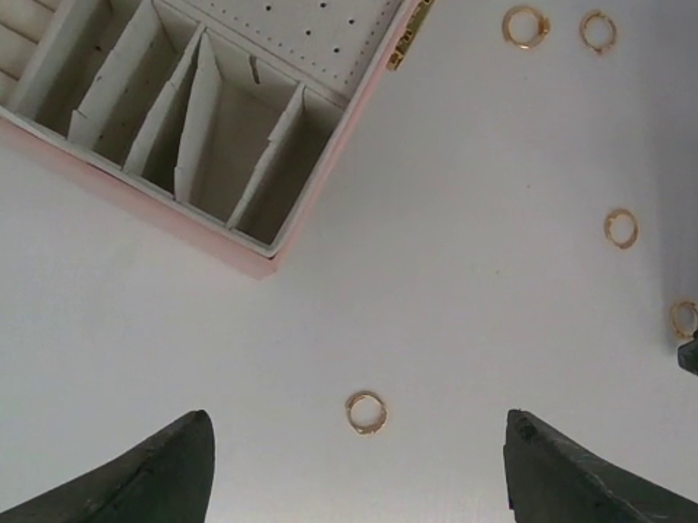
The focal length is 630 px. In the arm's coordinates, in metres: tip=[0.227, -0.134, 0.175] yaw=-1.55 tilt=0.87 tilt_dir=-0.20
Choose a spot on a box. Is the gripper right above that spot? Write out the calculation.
Box: pixel (182, 100)
Spot straight below the gripper: (276, 374)
Gap right in the picture: about -0.042 m
Gap up in the picture: about 0.108 m
Picture right, in the arm's axes = (cos(yaw), sin(yaw)) = (cos(-1.55), sin(-1.55)) = (0.021, -1.000)
Picture up, in the arm's axes = (-sin(yaw), cos(yaw)) = (1.000, 0.021)
Move = gap right * picture right + gap up * picture up = -0.042 * (0.021, -1.000) + 0.108 * (1.000, 0.021) = (0.107, 0.044) m
Target = tip + move = (0.227, -0.134) + (0.107, 0.044) = (0.334, -0.090) m
Distance to move = sqrt(0.107^2 + 0.044^2) = 0.116 m
Lined up (within 0.02 m)? 0.116 >= 0.02, so no
